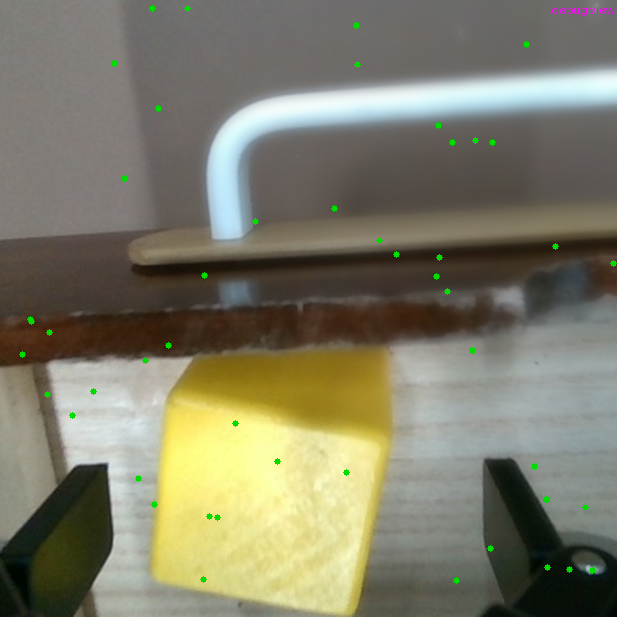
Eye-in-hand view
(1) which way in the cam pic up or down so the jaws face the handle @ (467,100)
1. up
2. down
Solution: 1
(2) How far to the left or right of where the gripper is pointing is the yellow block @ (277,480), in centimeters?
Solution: left: 0.3 cm
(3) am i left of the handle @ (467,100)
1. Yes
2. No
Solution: 1
